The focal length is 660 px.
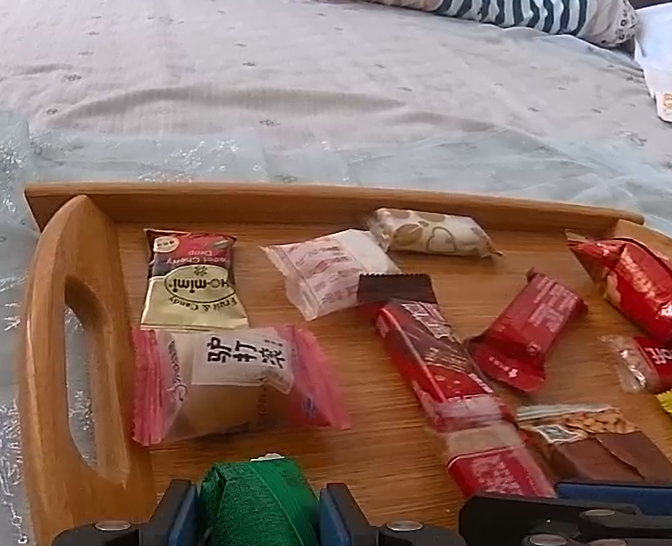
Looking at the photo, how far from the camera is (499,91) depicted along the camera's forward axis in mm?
720

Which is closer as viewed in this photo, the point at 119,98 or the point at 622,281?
the point at 622,281

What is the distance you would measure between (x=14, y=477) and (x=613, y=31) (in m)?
1.44

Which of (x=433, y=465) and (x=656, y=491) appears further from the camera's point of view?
(x=433, y=465)

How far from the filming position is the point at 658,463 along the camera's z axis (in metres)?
0.21

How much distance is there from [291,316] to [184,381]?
2.97 inches

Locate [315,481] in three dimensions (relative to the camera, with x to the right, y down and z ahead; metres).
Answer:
(-0.005, 0.063, 0.192)

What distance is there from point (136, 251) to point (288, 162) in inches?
5.68

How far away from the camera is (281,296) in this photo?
0.871ft

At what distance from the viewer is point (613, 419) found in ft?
0.77

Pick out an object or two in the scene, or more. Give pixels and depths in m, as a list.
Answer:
- green snack packet [259,532]: 0.132 m
- pink pastry packet [233,381]: 0.188 m
- wooden tray [46,328]: 0.174 m

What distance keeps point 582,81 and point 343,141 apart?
0.64m

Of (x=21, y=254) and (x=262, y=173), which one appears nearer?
(x=21, y=254)

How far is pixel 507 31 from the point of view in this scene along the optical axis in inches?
42.76

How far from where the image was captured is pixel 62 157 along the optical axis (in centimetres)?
34.7

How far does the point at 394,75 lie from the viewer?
66.6cm

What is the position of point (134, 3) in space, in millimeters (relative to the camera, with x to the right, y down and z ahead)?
(-242, -343, 749)

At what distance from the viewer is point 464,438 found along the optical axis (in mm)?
201
